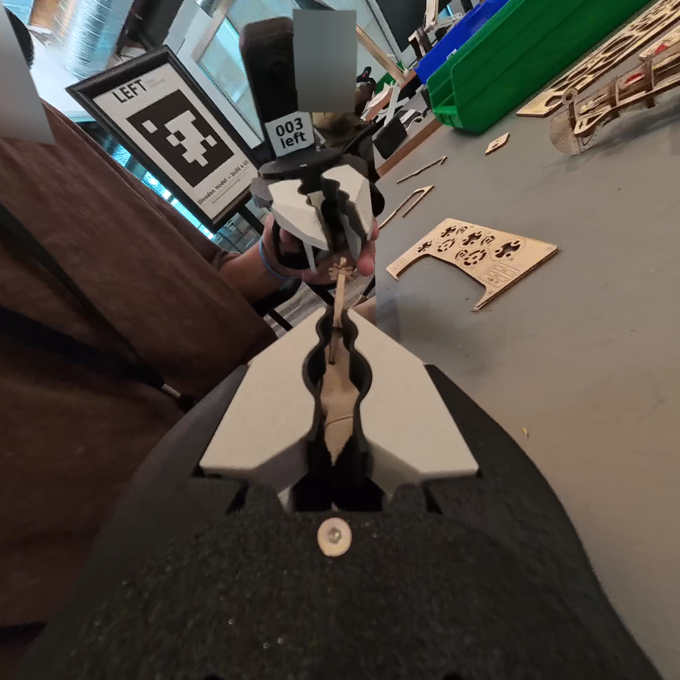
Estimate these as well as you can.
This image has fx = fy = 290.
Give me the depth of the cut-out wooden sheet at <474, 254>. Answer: 251 millimetres
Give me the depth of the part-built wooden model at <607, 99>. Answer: 217 millimetres
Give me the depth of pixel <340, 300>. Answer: 144 millimetres
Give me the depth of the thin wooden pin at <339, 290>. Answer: 148 millimetres
